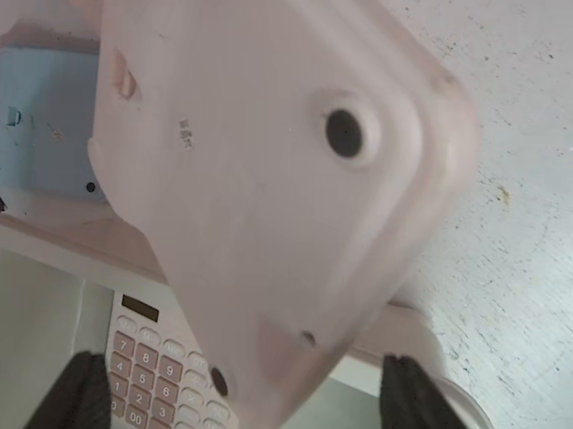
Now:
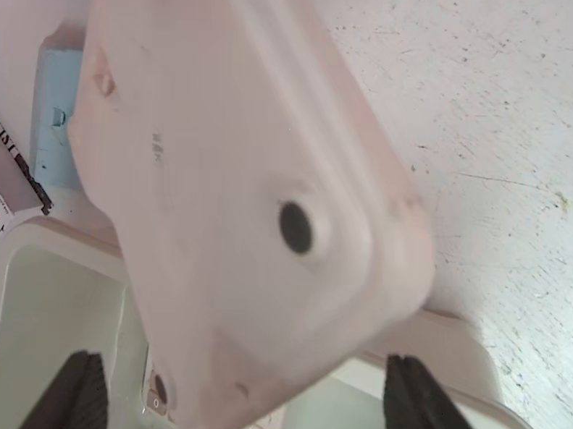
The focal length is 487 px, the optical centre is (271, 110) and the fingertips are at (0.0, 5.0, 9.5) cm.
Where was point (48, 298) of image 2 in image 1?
[5, 300]
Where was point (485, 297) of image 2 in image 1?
[435, 287]
